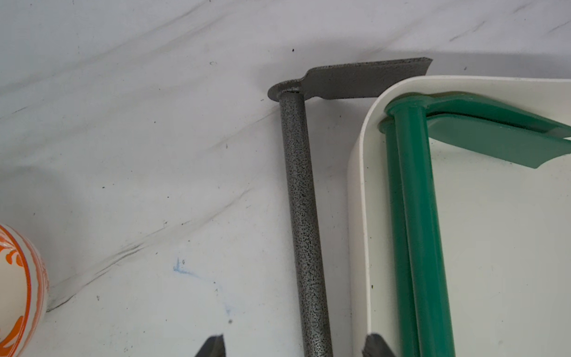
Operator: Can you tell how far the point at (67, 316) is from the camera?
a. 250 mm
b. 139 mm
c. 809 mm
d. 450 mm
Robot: a.
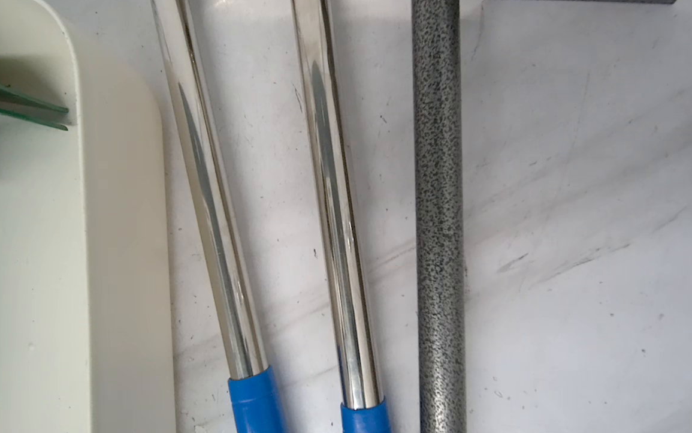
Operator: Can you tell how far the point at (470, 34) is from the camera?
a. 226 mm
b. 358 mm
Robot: a.
